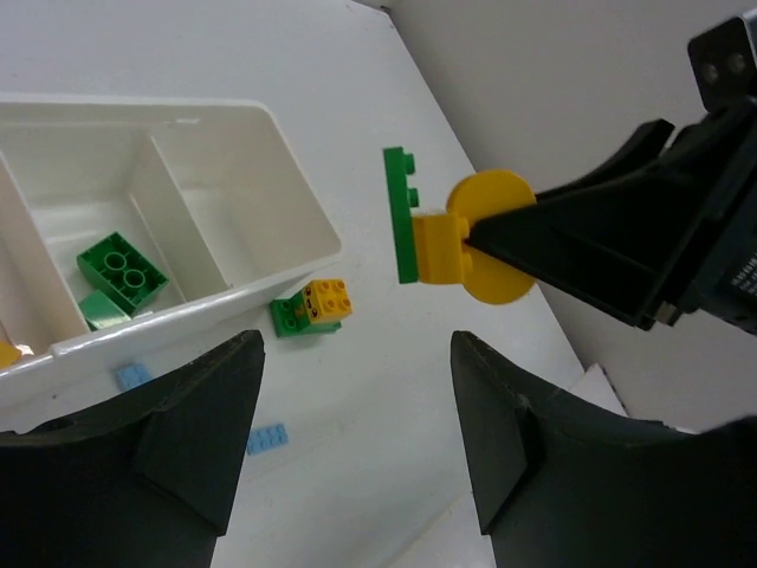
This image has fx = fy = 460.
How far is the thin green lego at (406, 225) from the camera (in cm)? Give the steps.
Real size ≈ 6.1 cm
Opposite edges: (397, 147), (413, 280)
Apparent size = √((413 - 397)² + (280 - 147)²) = 134 px
Depth = focal length × real size / apparent size = 460 × 6.1 / 134 = 20.9 cm
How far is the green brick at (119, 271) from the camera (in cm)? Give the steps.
Real size ≈ 4.9 cm
Opposite edges: (92, 247), (151, 301)
Apparent size = √((151 - 92)² + (301 - 247)²) = 80 px
Depth = focal length × real size / apparent size = 460 × 4.9 / 80 = 28.2 cm
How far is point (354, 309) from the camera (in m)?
0.45
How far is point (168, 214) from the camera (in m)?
0.32
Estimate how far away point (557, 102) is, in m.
0.69
